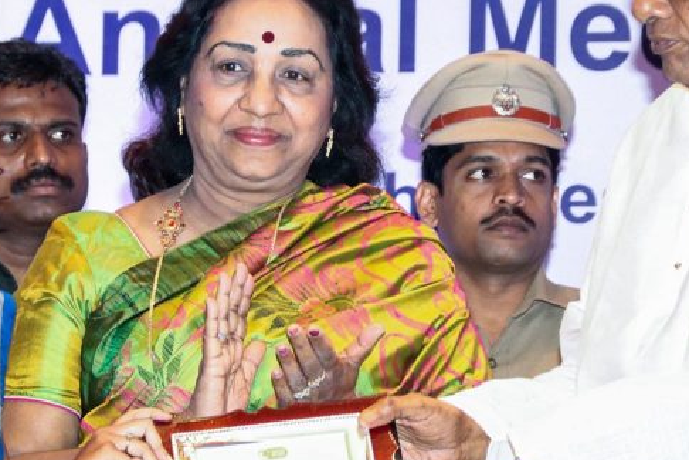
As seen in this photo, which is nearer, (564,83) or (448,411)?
(448,411)

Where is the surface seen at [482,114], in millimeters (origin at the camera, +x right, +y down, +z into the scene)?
(408, -342, 4665)

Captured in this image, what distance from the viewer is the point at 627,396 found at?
8.38 ft

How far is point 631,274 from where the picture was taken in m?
2.93

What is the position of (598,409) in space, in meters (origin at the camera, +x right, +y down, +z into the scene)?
(0.41, 0.29, 2.56)

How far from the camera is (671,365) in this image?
8.98ft

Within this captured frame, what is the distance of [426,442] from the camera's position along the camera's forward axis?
3.12 m

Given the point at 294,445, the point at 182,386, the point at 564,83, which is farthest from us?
the point at 564,83

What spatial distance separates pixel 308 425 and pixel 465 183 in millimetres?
2079

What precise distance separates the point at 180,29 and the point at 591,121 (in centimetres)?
175

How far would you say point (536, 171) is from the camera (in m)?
4.72

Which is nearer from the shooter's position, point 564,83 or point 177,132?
point 177,132

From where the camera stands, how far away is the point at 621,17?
4.87 meters

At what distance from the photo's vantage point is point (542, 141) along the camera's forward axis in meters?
4.68

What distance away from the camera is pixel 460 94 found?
471cm

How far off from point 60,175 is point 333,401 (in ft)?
6.70

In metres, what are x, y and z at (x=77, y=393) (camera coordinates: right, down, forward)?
(-0.56, 0.34, 3.25)

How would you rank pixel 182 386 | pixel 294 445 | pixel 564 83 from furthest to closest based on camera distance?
pixel 564 83 > pixel 182 386 > pixel 294 445

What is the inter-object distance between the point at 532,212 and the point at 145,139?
4.24 feet

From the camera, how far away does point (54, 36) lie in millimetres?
5101

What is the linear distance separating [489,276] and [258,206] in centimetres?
132

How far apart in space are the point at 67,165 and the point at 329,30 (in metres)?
1.52

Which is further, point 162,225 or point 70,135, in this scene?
point 70,135
